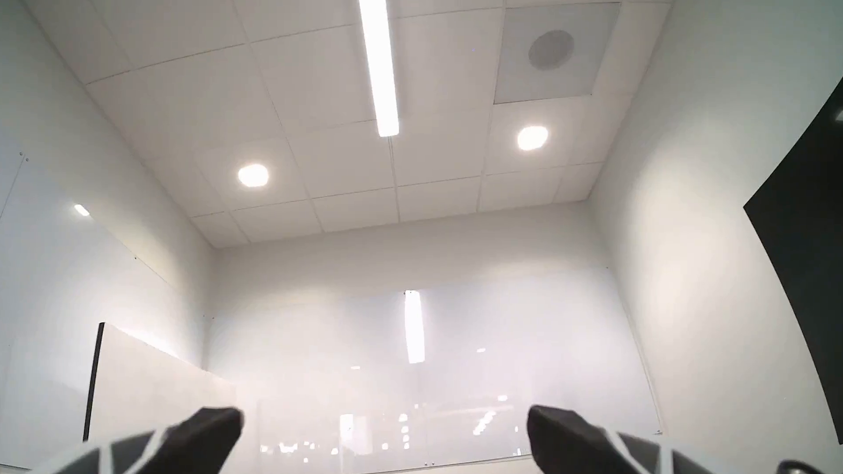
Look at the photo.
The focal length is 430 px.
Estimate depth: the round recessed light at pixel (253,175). 108.7 in
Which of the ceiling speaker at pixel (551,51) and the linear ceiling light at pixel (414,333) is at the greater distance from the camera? The linear ceiling light
